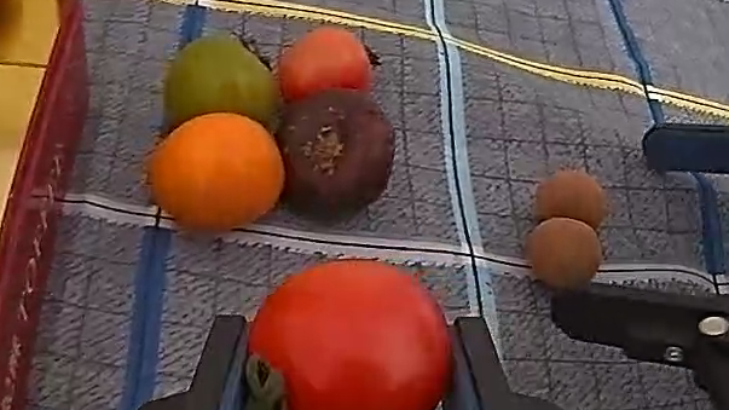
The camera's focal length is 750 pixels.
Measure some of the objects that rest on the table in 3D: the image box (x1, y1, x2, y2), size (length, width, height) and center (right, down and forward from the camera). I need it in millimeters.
1. small brown ball: [277, 88, 395, 220]; [34, 34, 30]; [-10, -13, 244] mm

